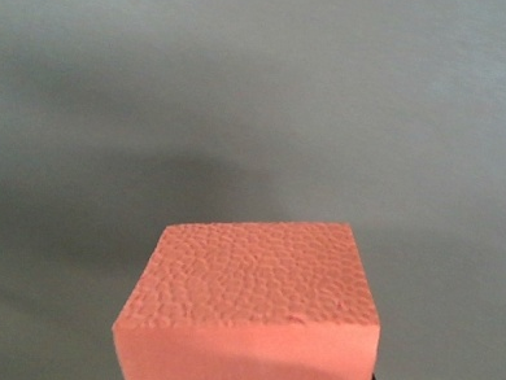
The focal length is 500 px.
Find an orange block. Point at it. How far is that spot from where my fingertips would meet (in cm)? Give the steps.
Where the fingertips would meet: pixel (259, 359), depth: about 16.4 cm
Orange block: pixel (247, 324), depth: about 12.2 cm
Ahead = object depth - fingertip depth = 12.2 - 16.4 = -4.2 cm
Right of the fingertips: about 0.0 cm
Down from the fingertips: about -2.4 cm
Straight-line distance = sqrt(ahead^2 + right^2 + down^2) = sqrt((-4.2)^2 + 0.0^2 + (-2.4)^2) = 4.8 cm
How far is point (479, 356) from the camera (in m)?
0.281
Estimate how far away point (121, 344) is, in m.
0.121
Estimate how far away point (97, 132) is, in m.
0.267
